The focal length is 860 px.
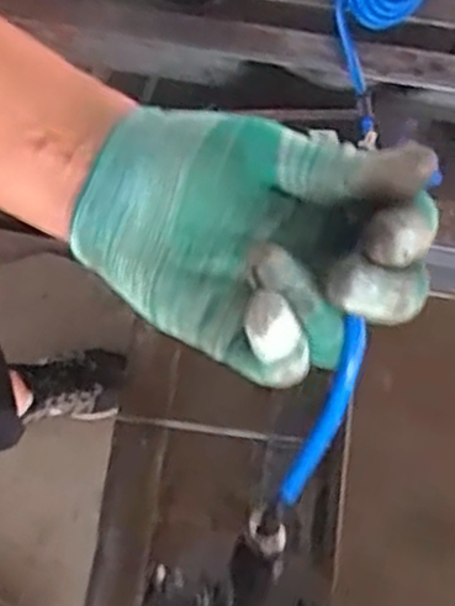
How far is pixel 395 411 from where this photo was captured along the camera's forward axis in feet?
2.599

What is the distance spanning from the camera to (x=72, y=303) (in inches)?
54.78

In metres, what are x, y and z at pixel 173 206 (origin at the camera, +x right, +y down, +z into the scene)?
(-0.022, -0.038, 0.336)

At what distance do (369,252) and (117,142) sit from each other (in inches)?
4.60

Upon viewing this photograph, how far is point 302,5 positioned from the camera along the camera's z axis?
2.453 ft

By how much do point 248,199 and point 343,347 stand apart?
68 millimetres

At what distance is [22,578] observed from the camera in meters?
1.311

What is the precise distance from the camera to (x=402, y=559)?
2.631 feet

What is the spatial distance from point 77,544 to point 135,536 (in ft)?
2.564

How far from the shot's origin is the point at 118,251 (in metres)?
0.354

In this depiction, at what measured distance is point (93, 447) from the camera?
54.72 inches

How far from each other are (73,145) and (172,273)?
0.236 ft

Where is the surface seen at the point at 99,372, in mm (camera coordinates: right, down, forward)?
(-205, 107, 1366)

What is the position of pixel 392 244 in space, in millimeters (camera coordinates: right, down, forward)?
(58, -21, 312)

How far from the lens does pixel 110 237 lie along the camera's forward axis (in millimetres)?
356

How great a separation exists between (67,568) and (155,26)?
88.3cm

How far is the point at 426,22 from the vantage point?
75.2cm
